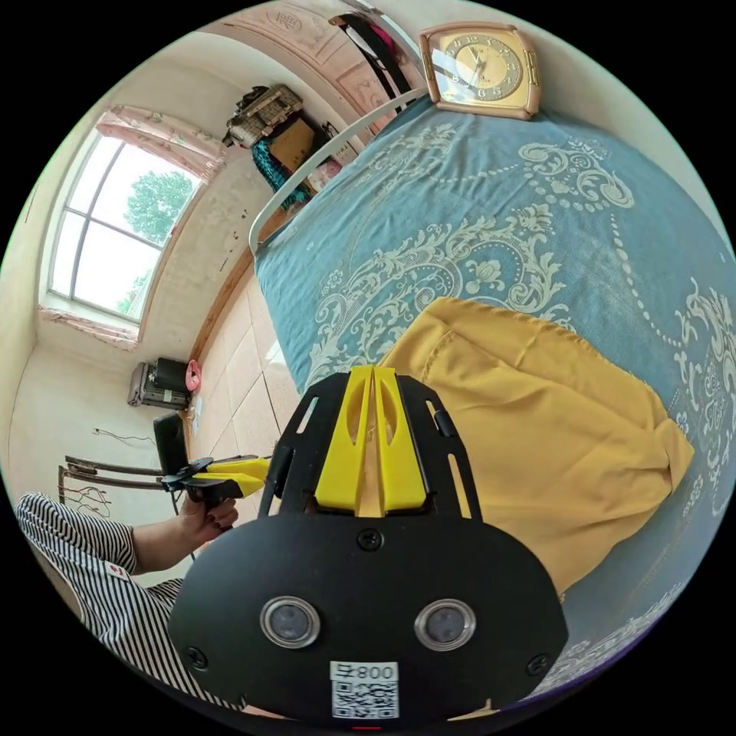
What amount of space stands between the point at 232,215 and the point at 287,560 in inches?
125.92

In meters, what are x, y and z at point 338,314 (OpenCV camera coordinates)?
(-0.052, -0.107, 0.376)

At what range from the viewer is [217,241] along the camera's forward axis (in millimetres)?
2050

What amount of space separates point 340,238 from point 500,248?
0.334 meters

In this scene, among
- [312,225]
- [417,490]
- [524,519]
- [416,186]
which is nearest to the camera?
[417,490]

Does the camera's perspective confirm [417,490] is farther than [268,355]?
No

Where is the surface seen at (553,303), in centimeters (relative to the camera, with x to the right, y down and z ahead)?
(22.0, -8.4, 19.0)

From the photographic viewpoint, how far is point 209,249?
2059 mm

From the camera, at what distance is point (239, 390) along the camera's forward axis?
177.9cm

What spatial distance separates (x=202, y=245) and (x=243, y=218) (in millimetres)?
634

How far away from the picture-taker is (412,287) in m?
0.303

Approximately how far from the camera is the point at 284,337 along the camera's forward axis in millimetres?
457

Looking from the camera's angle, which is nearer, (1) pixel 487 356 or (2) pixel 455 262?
(1) pixel 487 356

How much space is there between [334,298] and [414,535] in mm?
399

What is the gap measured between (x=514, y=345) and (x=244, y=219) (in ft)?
10.414

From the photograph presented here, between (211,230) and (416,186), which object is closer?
(416,186)

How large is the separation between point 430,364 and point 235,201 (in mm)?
3085

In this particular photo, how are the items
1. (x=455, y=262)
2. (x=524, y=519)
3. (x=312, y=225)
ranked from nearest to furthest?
(x=524, y=519) < (x=455, y=262) < (x=312, y=225)

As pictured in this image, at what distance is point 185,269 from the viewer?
2.038 m

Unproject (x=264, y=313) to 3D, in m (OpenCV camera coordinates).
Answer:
(-0.951, -0.563, 1.803)

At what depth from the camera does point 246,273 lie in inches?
97.91

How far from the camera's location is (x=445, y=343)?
0.729 ft

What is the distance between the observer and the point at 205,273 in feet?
7.407
